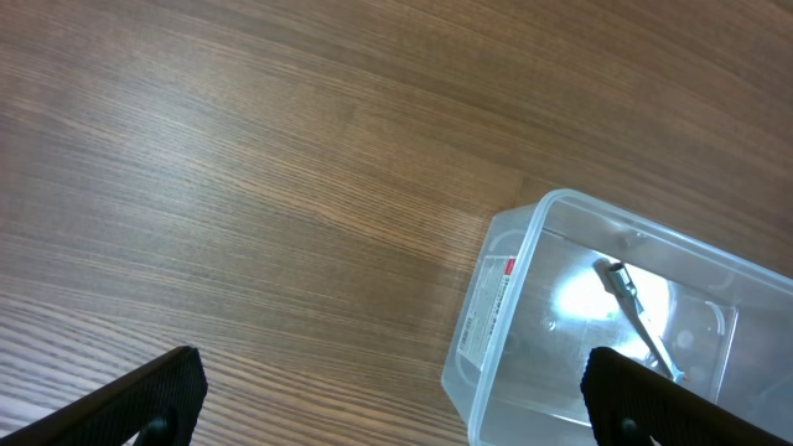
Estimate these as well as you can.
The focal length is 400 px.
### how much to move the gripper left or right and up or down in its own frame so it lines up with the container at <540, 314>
13.2 cm right / 16.3 cm down

